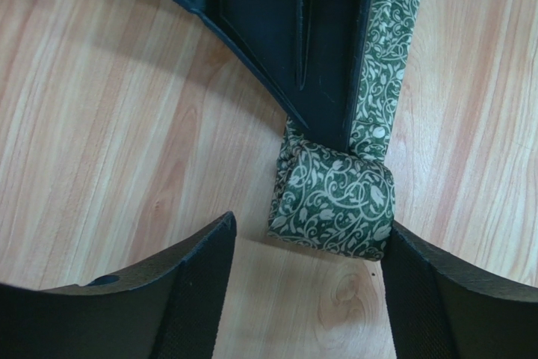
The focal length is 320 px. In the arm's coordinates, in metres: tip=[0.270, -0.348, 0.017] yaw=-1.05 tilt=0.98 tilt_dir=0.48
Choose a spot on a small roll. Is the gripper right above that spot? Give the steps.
Small roll: at (332, 198)
Spot straight below the gripper: (306, 222)
Offset right in the image ≈ 0.008 m
Offset up in the image ≈ 0.010 m
Image right, in the arm's axes = (cos(yaw), sin(yaw)) = (cos(-1.05), sin(-1.05)) = (0.498, -0.867)
Image up, in the arm's axes = (-sin(yaw), cos(yaw)) = (0.867, 0.498)
Move = offset right * image right + offset up * image up = 0.008 * (0.498, -0.867) + 0.010 * (0.867, 0.498) = (0.013, -0.002) m
Goal = tip + move = (0.270, -0.348) + (0.013, -0.002) = (0.283, -0.350) m
Length of the move = sqrt(0.013^2 + (-0.002)^2) = 0.013 m
Lined up (within 0.02 m)? 0.013 < 0.02, so yes
